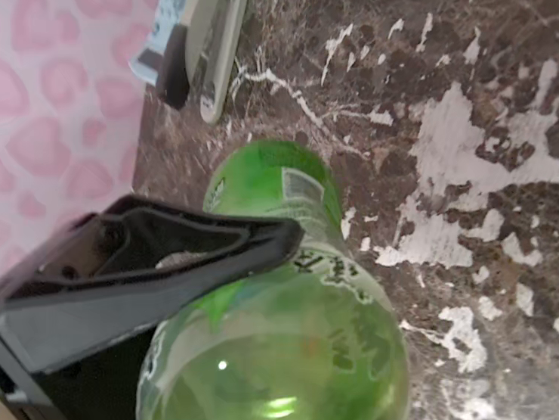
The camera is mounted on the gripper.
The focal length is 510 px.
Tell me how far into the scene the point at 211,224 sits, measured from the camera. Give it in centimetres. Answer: 15 cm.
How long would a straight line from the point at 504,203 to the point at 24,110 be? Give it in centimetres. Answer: 60 cm.
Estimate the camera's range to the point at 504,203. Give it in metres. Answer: 0.27 m.
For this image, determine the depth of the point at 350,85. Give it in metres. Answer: 0.37 m.
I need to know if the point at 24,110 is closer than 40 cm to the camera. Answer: No.
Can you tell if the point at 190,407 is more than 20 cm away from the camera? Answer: No.
